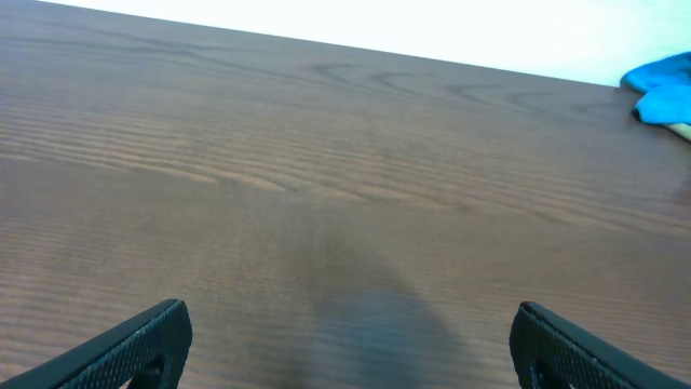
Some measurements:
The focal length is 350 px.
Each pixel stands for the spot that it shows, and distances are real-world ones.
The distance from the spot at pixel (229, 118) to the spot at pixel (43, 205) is 18 cm.
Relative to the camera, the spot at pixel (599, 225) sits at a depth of 34 cm.
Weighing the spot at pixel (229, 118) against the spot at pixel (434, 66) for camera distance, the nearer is the spot at pixel (229, 118).
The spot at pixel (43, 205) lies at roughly 27 cm from the camera.
